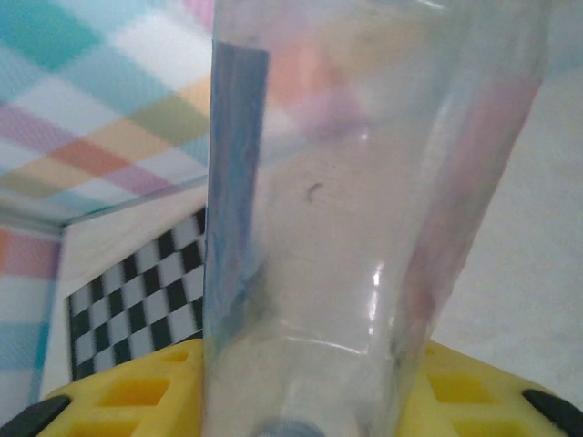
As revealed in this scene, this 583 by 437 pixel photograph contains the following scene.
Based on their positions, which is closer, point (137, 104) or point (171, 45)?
point (171, 45)

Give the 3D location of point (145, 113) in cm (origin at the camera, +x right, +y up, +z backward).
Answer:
(-17.6, 13.2, -44.1)

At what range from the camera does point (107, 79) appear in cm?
38.4

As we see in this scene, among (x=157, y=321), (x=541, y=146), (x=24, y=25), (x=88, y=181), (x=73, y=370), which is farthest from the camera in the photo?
(x=88, y=181)

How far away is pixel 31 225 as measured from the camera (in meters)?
0.735

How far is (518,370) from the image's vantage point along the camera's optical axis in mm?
324

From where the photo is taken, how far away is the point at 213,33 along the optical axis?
0.333 meters

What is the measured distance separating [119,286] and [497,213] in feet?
1.719

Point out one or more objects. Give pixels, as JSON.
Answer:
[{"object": "clear bottle", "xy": [364, 228]}]

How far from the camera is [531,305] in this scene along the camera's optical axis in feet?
1.091

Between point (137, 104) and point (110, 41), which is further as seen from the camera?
point (137, 104)

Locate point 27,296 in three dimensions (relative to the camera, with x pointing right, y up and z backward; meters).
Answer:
(-0.520, -0.154, -0.710)

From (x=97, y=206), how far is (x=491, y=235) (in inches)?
26.91

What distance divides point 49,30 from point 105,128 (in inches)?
6.15

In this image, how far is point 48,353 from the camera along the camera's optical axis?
661 mm

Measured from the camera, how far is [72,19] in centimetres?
31.2

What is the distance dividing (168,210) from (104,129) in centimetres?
17.8

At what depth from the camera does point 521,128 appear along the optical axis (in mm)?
378
